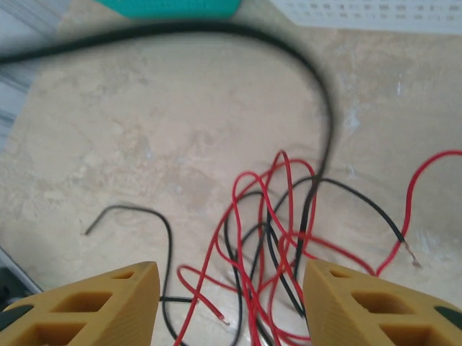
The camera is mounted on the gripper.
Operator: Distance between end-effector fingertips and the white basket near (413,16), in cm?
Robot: 22.7 centimetres
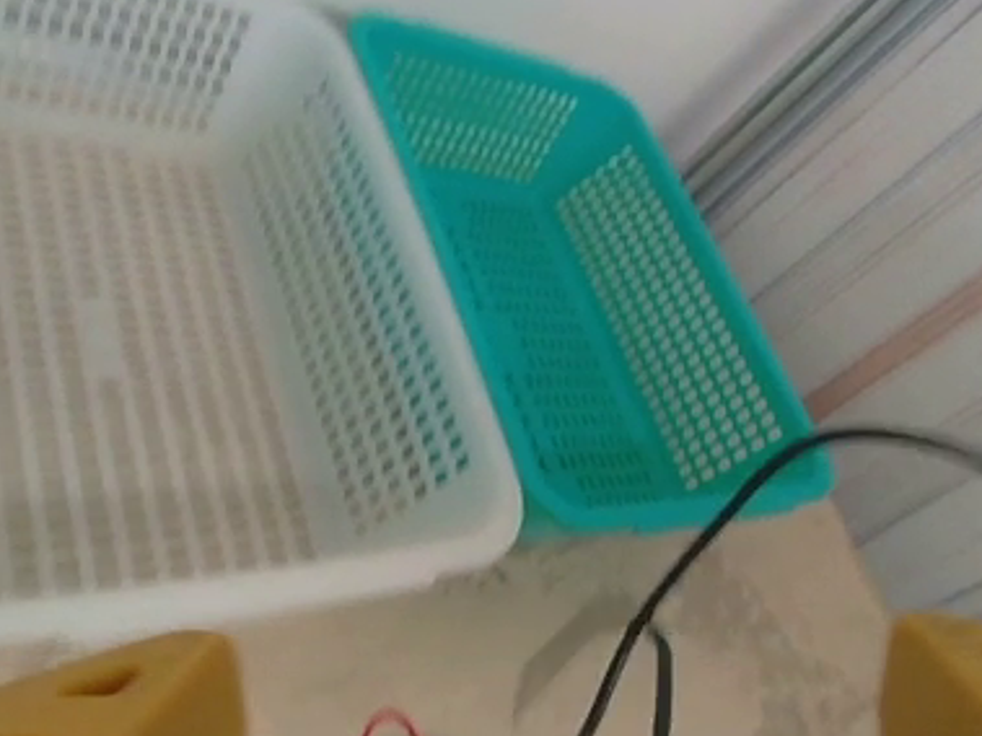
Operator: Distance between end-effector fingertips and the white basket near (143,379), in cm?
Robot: 43.9 centimetres
